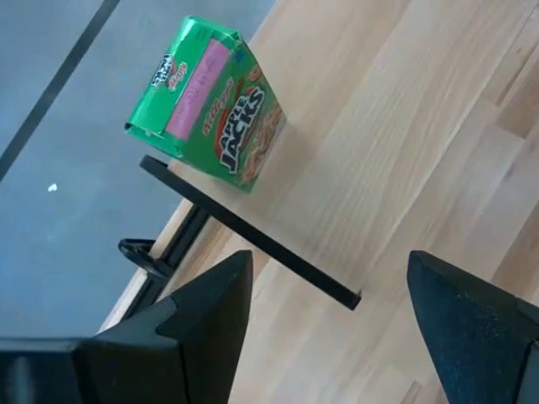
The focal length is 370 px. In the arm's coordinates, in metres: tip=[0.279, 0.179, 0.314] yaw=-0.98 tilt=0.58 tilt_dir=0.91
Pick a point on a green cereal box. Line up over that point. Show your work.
Green cereal box: at (211, 102)
Spot straight below the gripper: (363, 274)
Error right in the image ≈ -0.074 m
Error up in the image ≈ 0.091 m
Image right, in the arm's axes = (cos(yaw), sin(yaw)) = (cos(-0.98), sin(-0.98)) = (0.557, -0.830)
Image up, in the arm's axes = (-sin(yaw), cos(yaw)) = (0.830, 0.557)
Move = error right × image right + error up × image up = -0.074 × (0.557, -0.830) + 0.091 × (0.830, 0.557) = (0.034, 0.112) m
Goal = tip + move = (0.279, 0.179) + (0.034, 0.112) = (0.313, 0.291) m
Distance to move = √(0.034² + 0.112²) = 0.117 m
Already lined up (within 0.02 m)? 0.117 ≥ 0.02, so no
